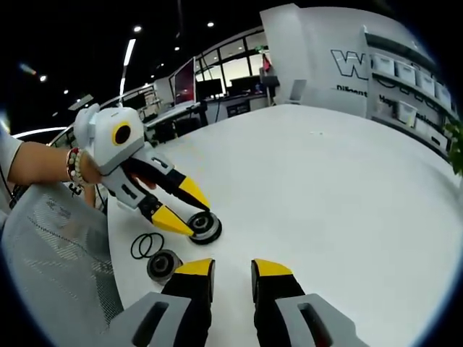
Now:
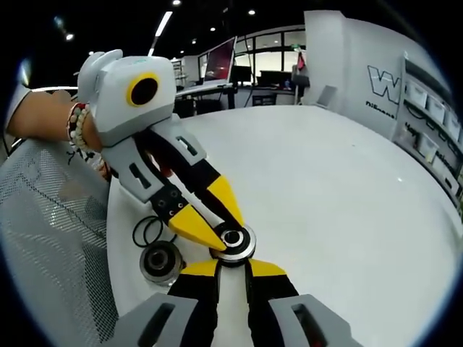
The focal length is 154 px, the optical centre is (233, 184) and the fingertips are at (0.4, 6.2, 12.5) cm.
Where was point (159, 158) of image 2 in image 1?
[143, 176]
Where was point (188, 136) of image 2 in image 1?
[159, 156]
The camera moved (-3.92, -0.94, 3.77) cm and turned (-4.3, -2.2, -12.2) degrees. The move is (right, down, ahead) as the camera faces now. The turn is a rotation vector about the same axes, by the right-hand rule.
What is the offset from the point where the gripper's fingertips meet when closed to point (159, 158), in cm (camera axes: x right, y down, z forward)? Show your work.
In image 1: (143, 176)
Lens distortion: too large to triangulate
Depth ≈ 14.7 cm
Right of the camera ≈ -7.8 cm
Down from the camera ≈ -2.7 cm
Offset = (right, down, depth) - fingertips = (-7.8, -2.7, 14.7) - (0.4, 6.2, 12.5) = (-8.2, -8.9, 2.2) cm
Would the fingertips close on that exact spot? no
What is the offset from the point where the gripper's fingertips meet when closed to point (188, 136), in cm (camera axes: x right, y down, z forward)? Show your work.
In image 1: (159, 156)
Lens distortion: too large to triangulate
Depth ≈ 13.7 cm
Right of the camera ≈ -4.3 cm
Down from the camera ≈ -4.6 cm
Offset = (right, down, depth) - fingertips = (-4.3, -4.6, 13.7) - (0.4, 6.2, 12.5) = (-4.7, -10.8, 1.2) cm
Would the fingertips close on that exact spot? no
